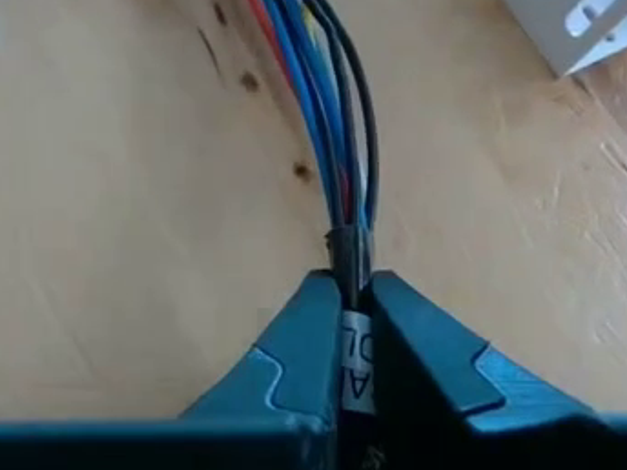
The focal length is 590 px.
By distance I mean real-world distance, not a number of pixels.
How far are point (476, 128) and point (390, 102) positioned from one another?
24 millimetres

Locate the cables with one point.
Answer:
(310, 44)

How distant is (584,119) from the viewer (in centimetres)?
16.7

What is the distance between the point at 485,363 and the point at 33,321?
0.090m

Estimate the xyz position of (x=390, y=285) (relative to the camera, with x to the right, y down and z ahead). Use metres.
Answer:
(0.012, 0.008, 0.096)

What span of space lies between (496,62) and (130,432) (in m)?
0.157

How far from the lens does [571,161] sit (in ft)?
0.528

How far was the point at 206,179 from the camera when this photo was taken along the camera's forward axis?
13.6cm

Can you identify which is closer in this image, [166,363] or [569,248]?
[166,363]

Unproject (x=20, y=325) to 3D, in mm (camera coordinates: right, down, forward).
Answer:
(-58, 18, 117)

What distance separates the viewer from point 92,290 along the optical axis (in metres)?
0.122

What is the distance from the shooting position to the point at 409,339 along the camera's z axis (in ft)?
0.251

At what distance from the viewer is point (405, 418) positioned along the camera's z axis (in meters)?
0.076

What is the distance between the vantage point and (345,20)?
0.158 metres

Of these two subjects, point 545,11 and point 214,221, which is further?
point 545,11

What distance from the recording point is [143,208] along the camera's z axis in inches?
5.12

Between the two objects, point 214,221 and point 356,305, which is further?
point 214,221

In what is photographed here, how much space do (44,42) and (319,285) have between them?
9.4 cm
